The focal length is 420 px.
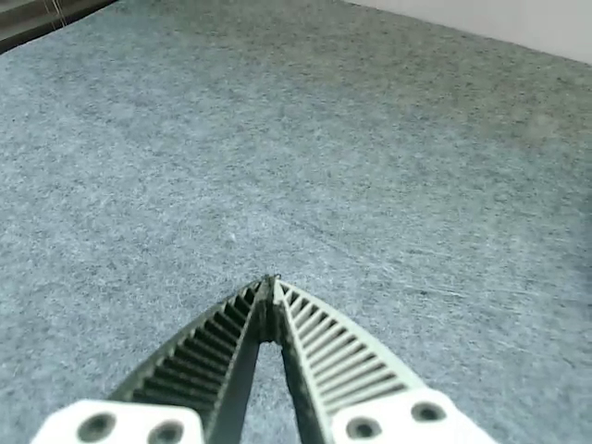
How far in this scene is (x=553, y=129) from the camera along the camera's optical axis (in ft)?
1.02

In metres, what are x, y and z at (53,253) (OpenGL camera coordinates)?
(-0.139, -0.018, -0.240)

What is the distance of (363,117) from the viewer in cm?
32.3

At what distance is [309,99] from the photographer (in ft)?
1.11

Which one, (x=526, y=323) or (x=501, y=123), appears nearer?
(x=526, y=323)

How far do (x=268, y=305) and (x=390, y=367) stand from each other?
0.04 metres

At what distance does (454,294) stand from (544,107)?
20.1cm

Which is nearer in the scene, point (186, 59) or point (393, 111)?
point (393, 111)

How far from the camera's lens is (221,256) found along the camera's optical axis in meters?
0.24

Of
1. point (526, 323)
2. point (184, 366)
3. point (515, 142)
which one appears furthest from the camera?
point (515, 142)

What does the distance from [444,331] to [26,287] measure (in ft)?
0.72

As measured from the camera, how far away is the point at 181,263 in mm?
237

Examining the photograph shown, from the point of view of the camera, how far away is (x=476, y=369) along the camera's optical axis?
0.20 metres

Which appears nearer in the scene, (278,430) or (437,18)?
(278,430)

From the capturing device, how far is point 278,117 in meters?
0.32

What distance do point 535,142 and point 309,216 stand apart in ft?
0.58

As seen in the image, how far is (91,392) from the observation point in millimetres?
191

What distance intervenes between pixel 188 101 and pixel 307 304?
0.27 metres

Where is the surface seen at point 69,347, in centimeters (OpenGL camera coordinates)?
(-11.0, -6.1, -20.4)

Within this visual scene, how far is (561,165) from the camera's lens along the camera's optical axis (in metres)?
0.29

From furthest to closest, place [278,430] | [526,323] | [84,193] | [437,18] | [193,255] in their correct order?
1. [437,18]
2. [84,193]
3. [193,255]
4. [526,323]
5. [278,430]

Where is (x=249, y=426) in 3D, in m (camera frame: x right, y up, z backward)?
(-0.020, -0.088, -0.181)

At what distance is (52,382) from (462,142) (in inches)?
11.38
